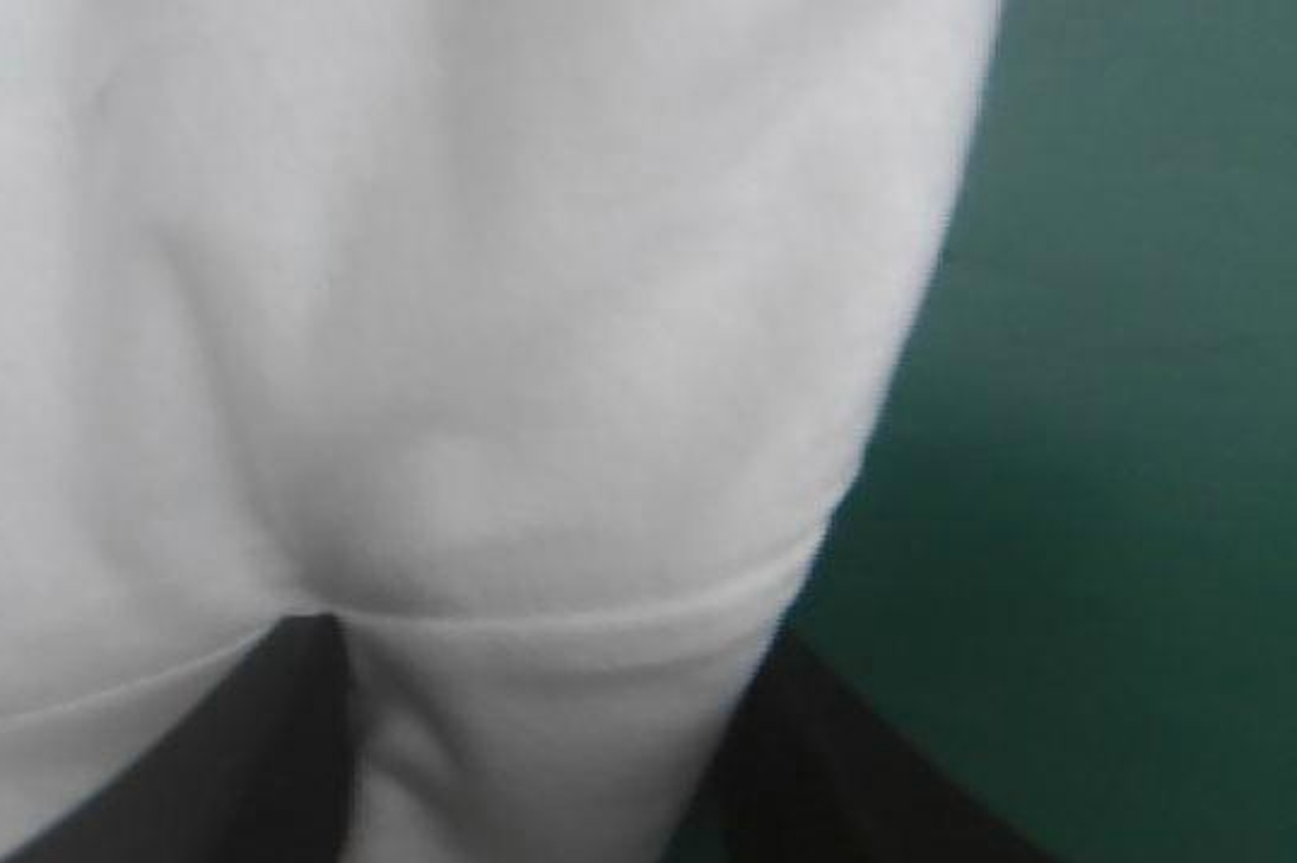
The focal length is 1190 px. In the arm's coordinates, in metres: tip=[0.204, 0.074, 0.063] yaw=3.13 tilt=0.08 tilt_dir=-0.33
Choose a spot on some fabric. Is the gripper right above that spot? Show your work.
Fabric: pixel (415, 251)
Spot straight below the gripper: (536, 700)
Gap right in the picture ≈ -0.011 m
Gap up in the picture ≈ 0.048 m
Picture right, in the arm's axes = (cos(yaw), sin(yaw)) = (cos(3.13), sin(3.13)) = (-1.000, 0.012)
Picture up, in the arm's axes = (-sin(yaw), cos(yaw)) = (-0.012, -1.000)
Move = gap right · picture right + gap up · picture up = -0.011 · (-1.000, 0.012) + 0.048 · (-0.012, -1.000) = (0.010, -0.048) m
Goal = tip + move = (0.204, 0.074) + (0.010, -0.048) = (0.214, 0.026) m
Length of the move = √(0.010² + (-0.048)²) = 0.049 m
Lined up (within 0.02 m)? 0.049 ≥ 0.02, so no
